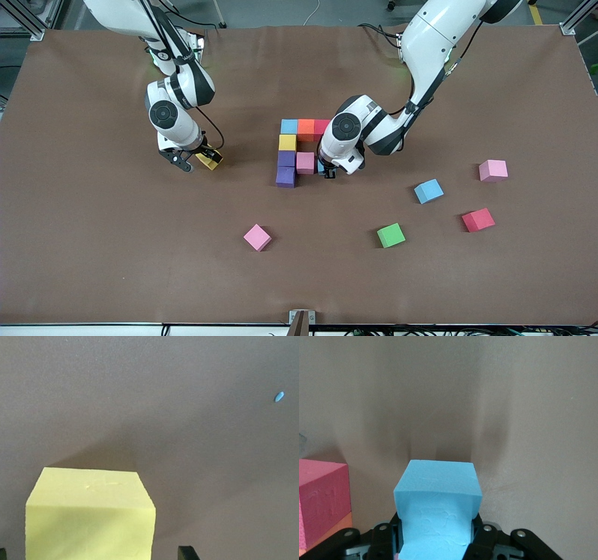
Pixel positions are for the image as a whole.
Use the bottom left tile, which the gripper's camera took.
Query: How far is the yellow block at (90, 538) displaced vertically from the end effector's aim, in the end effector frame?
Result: Up: 0.017 meters.
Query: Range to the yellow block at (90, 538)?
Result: 0.142 meters.
